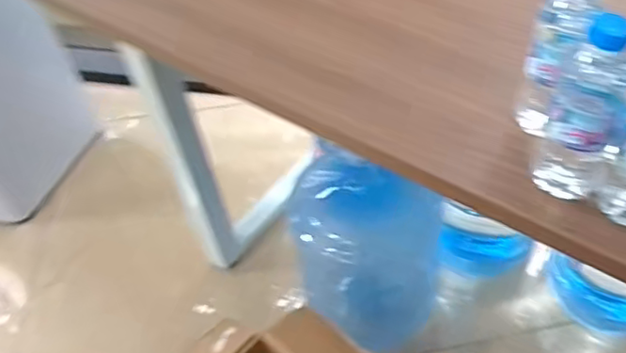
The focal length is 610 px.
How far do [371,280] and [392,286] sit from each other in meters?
0.039

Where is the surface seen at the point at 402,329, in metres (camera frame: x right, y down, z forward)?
(0.165, 0.275, 1.096)

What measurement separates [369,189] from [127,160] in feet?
2.513

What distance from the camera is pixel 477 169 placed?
0.544 meters

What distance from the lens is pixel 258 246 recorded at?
4.486 ft

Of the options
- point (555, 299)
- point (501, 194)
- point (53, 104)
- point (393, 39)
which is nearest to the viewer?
point (501, 194)

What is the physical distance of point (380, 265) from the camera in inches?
41.83

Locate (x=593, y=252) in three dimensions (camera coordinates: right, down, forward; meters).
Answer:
(0.246, 0.068, 0.502)

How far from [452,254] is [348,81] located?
69.4cm

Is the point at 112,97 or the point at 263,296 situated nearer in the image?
the point at 263,296

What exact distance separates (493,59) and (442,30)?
0.079m

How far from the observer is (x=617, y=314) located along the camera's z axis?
114.9 cm

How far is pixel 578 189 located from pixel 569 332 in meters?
0.813

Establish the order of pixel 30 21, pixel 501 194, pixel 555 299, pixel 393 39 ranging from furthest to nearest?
pixel 30 21 > pixel 555 299 > pixel 393 39 > pixel 501 194

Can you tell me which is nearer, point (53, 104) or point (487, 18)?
point (487, 18)

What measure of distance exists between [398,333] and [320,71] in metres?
0.606

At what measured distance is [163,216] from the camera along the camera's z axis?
1709 millimetres

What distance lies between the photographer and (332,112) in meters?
0.681

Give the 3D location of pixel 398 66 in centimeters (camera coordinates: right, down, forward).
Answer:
(9.8, -12.5, 68.4)

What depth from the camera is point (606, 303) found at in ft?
3.903

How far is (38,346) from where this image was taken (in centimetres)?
163.2

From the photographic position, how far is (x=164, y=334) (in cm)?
180.4

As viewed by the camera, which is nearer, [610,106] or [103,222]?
[610,106]
